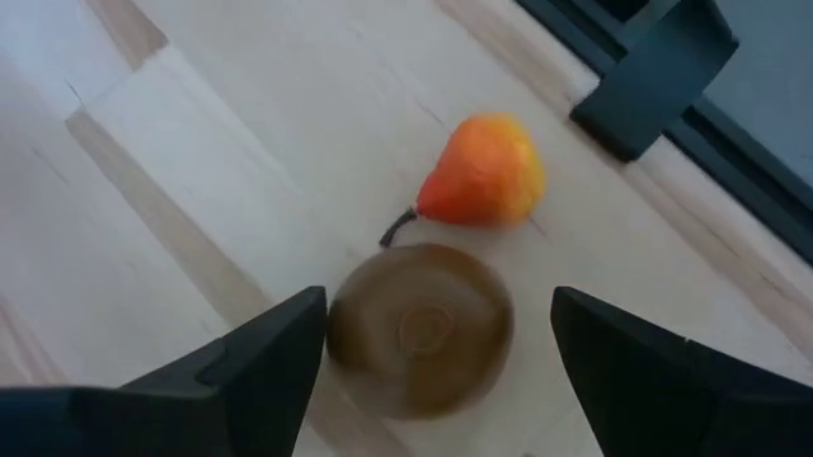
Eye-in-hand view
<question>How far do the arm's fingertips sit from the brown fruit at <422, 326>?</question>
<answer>0.014 m</answer>
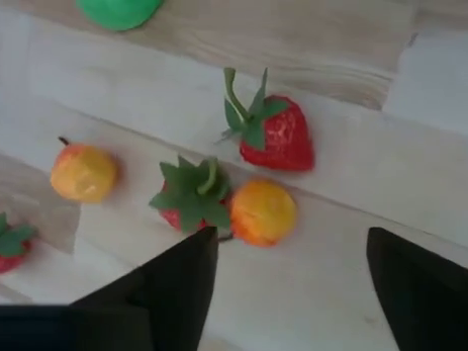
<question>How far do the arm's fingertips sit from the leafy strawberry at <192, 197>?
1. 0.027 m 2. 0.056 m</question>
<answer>2.</answer>
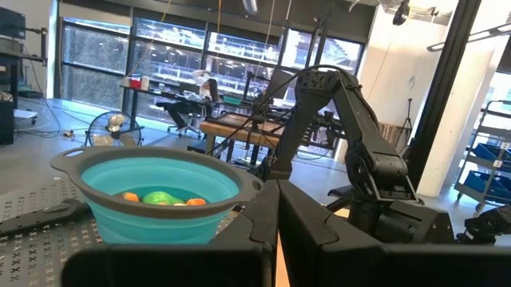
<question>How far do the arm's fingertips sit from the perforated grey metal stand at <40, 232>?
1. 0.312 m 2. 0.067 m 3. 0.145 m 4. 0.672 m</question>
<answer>1.</answer>
